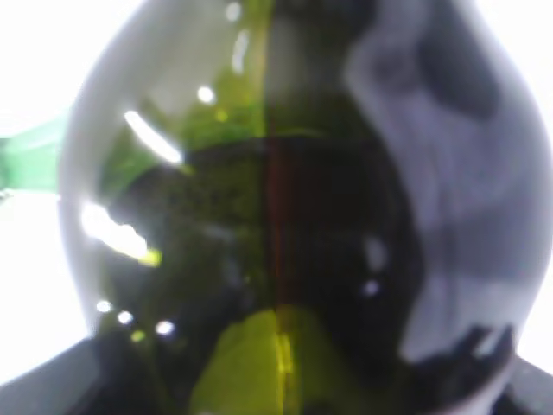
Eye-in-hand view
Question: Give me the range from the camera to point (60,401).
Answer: Around 2.5 in

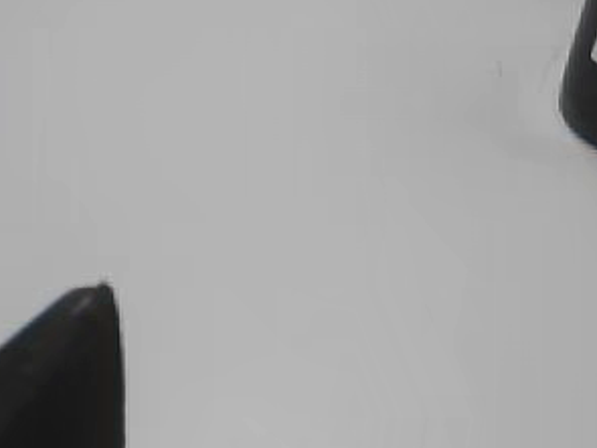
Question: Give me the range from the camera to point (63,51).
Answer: Around 19.6 in

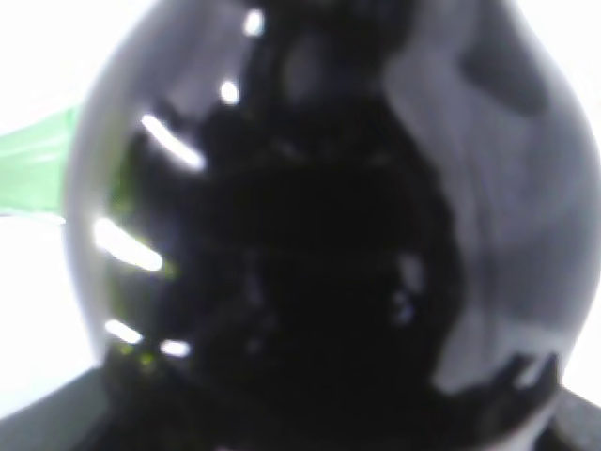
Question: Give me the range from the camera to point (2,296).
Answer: Around 15.5 in

